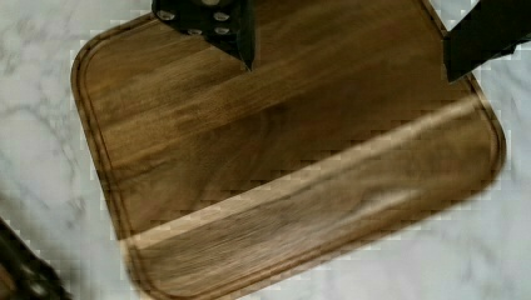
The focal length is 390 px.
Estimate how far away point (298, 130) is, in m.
0.398
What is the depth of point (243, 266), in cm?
36.8
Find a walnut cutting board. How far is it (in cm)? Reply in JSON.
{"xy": [269, 165], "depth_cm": 39.0}
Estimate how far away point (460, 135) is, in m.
0.395
